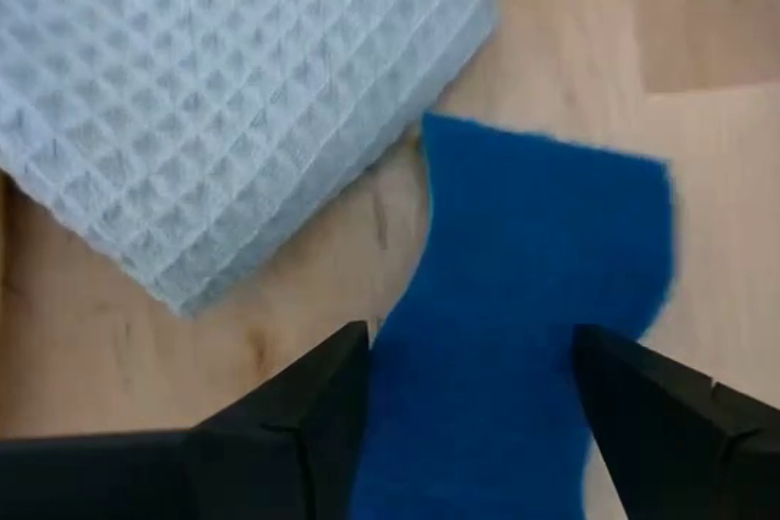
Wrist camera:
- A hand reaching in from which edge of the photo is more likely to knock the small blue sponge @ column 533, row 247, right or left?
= right
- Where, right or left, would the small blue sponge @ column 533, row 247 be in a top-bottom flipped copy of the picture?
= right
